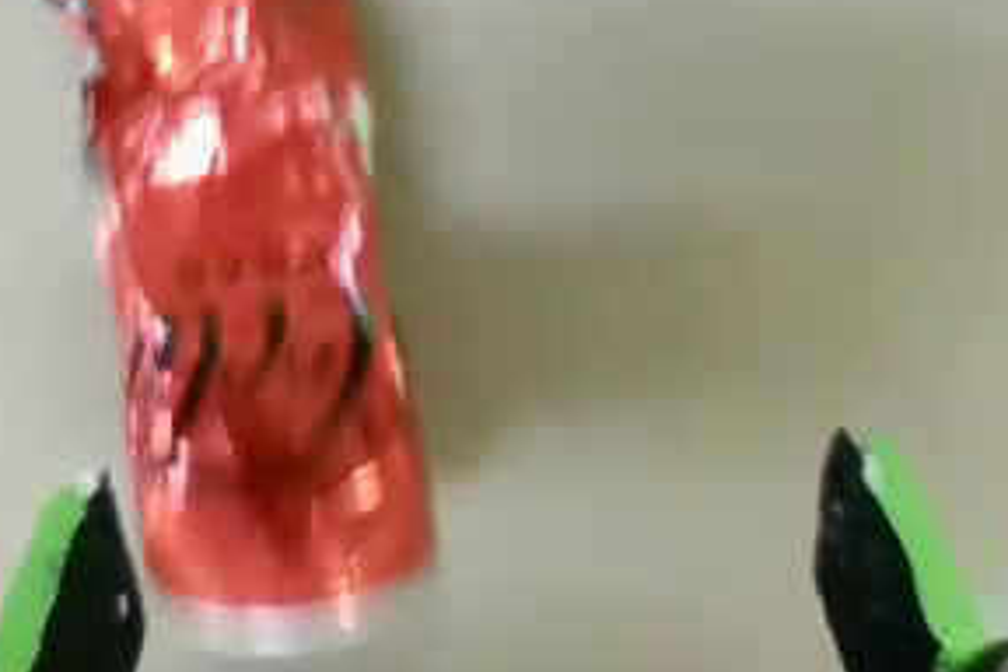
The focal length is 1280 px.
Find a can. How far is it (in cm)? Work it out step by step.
Position in the image: (232, 386)
Edge pixels: (103, 227), (373, 190)
Size in the image = √((373 − 103)² + (227 − 190)²) = 273 px
Physical size ≈ 4.1 cm
Distance from the camera = focal length × physical size ÷ size in the image = 1280 × 4.1 ÷ 273 = 19.2 cm
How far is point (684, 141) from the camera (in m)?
0.219
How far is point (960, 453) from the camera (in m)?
0.228
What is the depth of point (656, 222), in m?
0.222
